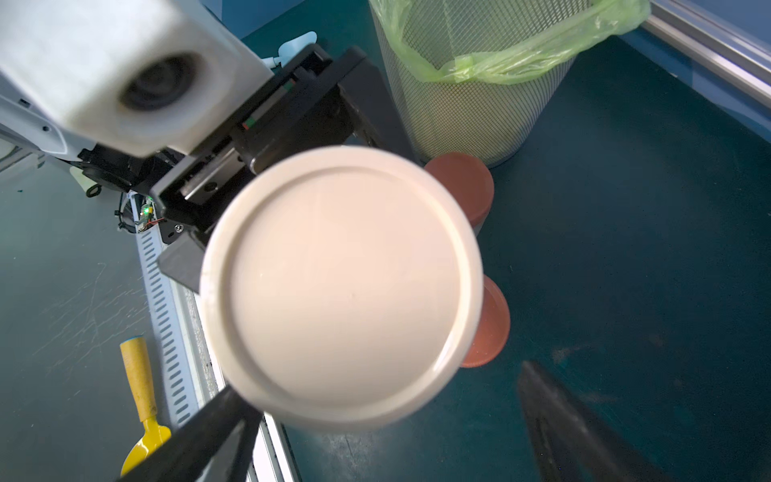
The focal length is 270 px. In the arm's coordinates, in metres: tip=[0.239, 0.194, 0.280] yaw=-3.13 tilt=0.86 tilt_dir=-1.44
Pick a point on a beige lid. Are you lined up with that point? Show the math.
Beige lid: pixel (341, 275)
Where the gripper would land if it went straight down: (387, 380)
Offset right in the picture ≈ -0.008 m
Offset up in the picture ≈ 0.026 m
Picture right, in the arm's axes = (cos(yaw), sin(yaw)) = (cos(-3.13), sin(-3.13)) = (-1.000, -0.012)
Picture up, in the arm's axes = (-sin(yaw), cos(yaw)) = (0.012, -1.000)
Move = offset right × picture right + offset up × picture up = -0.008 × (-1.000, -0.012) + 0.026 × (0.012, -1.000) = (0.008, -0.026) m
New position = tip + move = (0.239, 0.194) + (0.008, -0.026) = (0.247, 0.168) m
Length of the move = √(0.008² + (-0.026)²) = 0.027 m
Lined up (within 0.02 m)? 0.027 ≥ 0.02, so no
